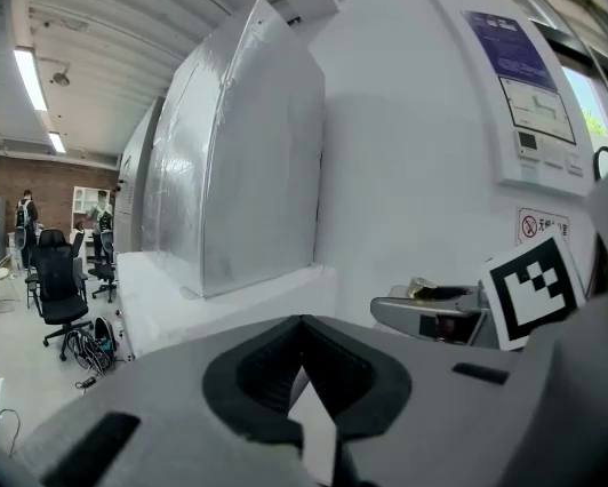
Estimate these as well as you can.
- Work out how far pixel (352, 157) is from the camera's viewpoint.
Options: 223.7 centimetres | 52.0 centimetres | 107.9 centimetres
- 52.0 centimetres
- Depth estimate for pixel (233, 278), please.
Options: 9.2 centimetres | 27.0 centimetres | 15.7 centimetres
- 27.0 centimetres
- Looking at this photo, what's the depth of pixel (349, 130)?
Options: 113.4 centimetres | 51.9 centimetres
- 51.9 centimetres
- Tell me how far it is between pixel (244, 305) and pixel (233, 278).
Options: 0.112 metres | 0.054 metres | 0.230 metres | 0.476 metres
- 0.054 metres
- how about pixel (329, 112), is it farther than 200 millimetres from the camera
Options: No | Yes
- Yes
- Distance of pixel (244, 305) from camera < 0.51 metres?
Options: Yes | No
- Yes
